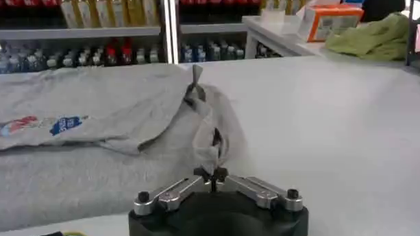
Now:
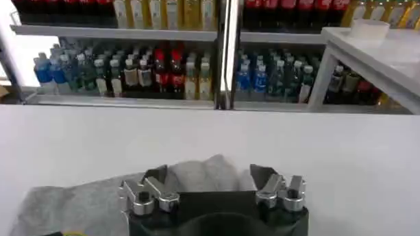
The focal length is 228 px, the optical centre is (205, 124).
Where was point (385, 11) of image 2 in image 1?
[287, 3]
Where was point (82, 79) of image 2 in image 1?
hidden
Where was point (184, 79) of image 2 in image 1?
hidden
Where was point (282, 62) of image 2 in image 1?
[218, 49]
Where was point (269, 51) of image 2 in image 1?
[207, 40]
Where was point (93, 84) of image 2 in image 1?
hidden
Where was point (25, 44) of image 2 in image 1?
out of view
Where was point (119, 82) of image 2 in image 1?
hidden
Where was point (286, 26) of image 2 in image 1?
[216, 18]
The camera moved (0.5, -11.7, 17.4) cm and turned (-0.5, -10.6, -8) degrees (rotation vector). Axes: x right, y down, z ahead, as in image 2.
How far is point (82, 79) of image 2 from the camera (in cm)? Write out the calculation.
In image 1: hidden, so can't triangulate
Depth: about 110.9 cm
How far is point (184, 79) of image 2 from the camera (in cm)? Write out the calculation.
In image 1: hidden, so can't triangulate
Depth: about 109.3 cm
